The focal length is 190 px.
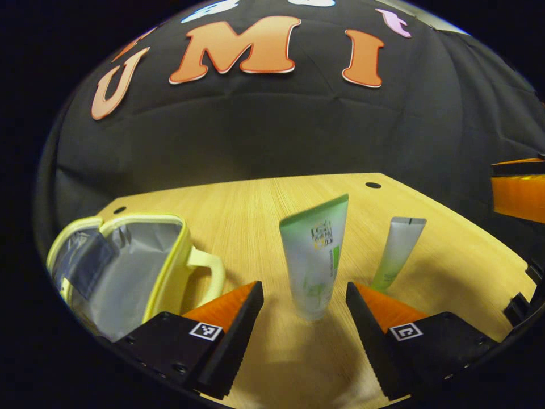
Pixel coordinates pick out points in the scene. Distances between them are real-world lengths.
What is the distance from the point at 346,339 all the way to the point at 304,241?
0.486 ft

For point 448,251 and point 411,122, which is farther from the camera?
point 411,122

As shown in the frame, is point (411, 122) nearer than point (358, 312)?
No

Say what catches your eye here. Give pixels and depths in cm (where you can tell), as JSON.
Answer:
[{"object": "small pale-yellow suitcase", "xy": [130, 267]}, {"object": "slimmer tube", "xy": [397, 252], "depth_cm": 13.9}, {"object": "large green-and-white tube", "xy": [314, 261], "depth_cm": 11.9}]

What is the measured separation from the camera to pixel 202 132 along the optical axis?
0.50m

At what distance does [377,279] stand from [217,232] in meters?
0.30

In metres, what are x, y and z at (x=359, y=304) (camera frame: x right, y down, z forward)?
(0.056, 0.079, 0.096)

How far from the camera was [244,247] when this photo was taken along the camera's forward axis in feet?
0.99

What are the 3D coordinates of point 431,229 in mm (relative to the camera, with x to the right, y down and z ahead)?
(337, 61, 277)

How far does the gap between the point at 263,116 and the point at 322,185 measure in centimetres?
30.4

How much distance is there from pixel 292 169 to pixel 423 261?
0.51 m

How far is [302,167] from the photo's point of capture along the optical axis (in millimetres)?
615

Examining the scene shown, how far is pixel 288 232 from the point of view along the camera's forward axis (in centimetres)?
11.0

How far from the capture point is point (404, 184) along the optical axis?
21.42 inches

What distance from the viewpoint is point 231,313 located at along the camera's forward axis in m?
0.09

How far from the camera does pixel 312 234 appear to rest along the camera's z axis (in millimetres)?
112

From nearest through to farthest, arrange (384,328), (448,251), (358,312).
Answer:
(384,328), (358,312), (448,251)

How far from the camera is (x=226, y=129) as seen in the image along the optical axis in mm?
505
